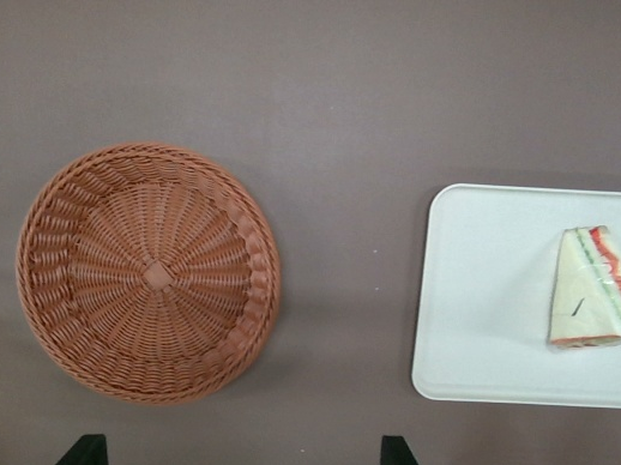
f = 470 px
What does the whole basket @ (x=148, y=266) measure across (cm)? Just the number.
29.0
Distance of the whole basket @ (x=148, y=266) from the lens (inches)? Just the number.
21.7
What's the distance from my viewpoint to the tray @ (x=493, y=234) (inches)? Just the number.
21.6
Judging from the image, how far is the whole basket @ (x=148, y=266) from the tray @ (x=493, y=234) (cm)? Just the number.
41.0
